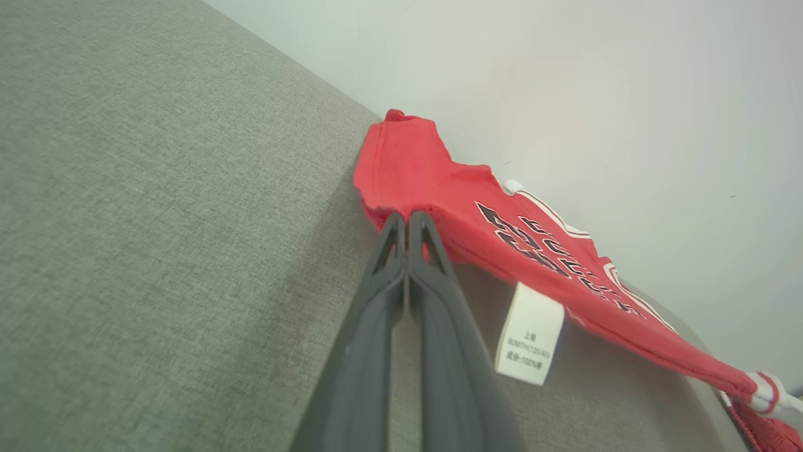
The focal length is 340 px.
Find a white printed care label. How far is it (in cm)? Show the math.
Location: (530, 333)
Edges: (516, 378), (542, 295)
Size in pixels = sqrt((542 - 516)^2 + (378 - 295)^2) = 87 px
Physical size ≈ 3.4 cm
Distance = focal length * physical size / size in pixels = 340 * 3.4 / 87 = 13.3 cm
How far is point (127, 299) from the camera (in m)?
0.120
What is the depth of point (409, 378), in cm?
16.6
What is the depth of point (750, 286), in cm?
70.8
